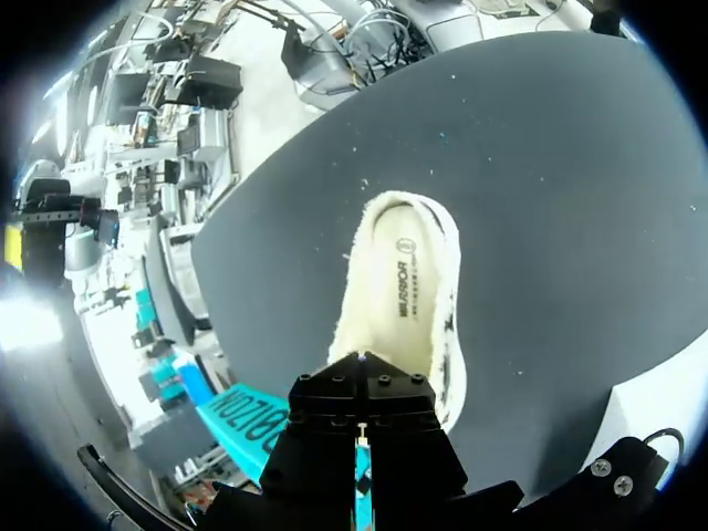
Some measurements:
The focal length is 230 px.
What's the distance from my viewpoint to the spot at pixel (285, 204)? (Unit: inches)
10.9 inches
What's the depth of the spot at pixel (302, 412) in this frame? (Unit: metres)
0.071 metres
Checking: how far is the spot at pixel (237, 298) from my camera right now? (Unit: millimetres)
404 millimetres
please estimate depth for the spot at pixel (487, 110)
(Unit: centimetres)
13.9 centimetres
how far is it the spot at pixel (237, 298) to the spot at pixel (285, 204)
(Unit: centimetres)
23.3 centimetres
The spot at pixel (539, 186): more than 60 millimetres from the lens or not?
Yes
